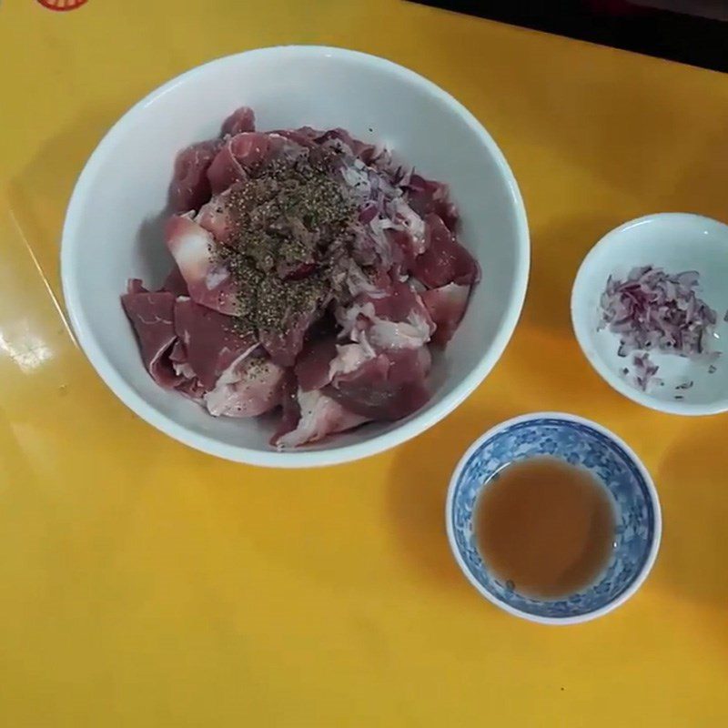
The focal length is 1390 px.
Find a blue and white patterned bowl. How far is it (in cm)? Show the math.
Location: (574, 452)
Edge pixels: (474, 443), (645, 578)
Span in pixels = √((645 - 474)² + (578 - 443)²) = 218 px
Actual span ≈ 9.9 cm
Distance = focal length × actual span / span in pixels = 1390 × 9.9 / 218 = 63.1 cm
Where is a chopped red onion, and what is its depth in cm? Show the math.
Location: (658, 318)
Edge pixels: (607, 285), (717, 357)
Span in pixels = √((717 - 607)² + (357 - 285)²) = 131 px
Actual span ≈ 6.4 cm
Distance = focal length × actual span / span in pixels = 1390 × 6.4 / 131 = 67.9 cm
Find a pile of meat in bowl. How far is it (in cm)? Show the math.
Location: (302, 282)
Edge pixels: (130, 282), (477, 279)
Span in pixels = √((477 - 130)² + (282 - 279)²) = 347 px
Actual span ≈ 15.0 cm
Distance = focal length × actual span / span in pixels = 1390 × 15.0 / 347 = 60.1 cm
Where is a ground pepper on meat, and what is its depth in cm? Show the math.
Location: (286, 239)
Edge pixels: (260, 330), (309, 154)
Span in pixels = √((309 - 260)² + (330 - 154)²) = 183 px
Actual span ≈ 7.8 cm
Distance = focal length × actual span / span in pixels = 1390 × 7.8 / 183 = 59.2 cm
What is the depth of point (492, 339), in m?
0.59
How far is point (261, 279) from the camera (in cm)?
59.5
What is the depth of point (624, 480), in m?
0.64
